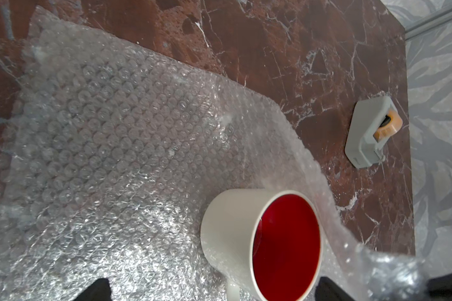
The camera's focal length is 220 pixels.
Q: Which way should the camera pan to push the bubble wrap at (133, 134) further from the centre of the view, right or left?
A: right
Q: With the picture turned half a revolution, where would the gripper lie relative to the mug at (261, 242), left or right?
A: right
